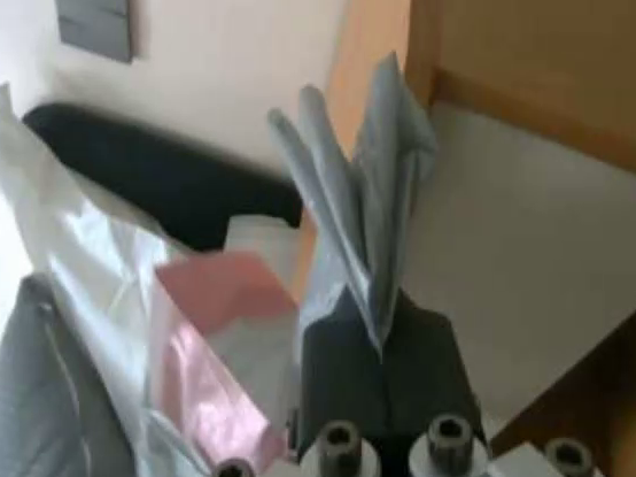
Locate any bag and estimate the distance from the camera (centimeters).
363,175, 12 centimeters
